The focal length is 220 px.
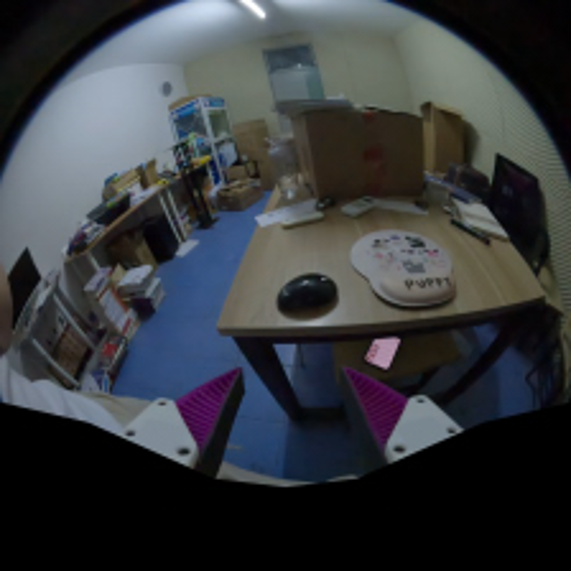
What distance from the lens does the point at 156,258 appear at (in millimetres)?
2179

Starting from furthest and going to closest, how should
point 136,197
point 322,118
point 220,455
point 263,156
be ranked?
point 263,156, point 136,197, point 322,118, point 220,455

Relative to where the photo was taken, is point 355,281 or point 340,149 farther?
point 340,149

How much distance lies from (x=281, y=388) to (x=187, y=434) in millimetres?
571

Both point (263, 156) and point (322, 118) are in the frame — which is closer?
point (322, 118)

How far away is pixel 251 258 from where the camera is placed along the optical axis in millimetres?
519

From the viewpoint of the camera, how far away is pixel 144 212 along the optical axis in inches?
88.66

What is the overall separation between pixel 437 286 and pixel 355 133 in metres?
0.519

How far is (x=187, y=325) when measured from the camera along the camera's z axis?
1419 millimetres

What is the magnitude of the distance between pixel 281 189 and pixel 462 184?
1.845m

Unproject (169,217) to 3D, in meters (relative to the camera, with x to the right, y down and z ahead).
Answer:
(-1.307, -0.751, 2.181)

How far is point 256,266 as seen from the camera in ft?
1.612

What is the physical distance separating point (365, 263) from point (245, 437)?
874 millimetres

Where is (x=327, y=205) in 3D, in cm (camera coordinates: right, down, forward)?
(13.1, -25.0, 66.3)

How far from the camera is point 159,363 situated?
3.907 feet

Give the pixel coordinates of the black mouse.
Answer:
(309, 294)

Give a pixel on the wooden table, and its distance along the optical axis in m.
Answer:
[375,314], 0.333 m

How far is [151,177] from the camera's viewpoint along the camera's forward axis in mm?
2022

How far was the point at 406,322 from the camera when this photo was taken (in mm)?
313
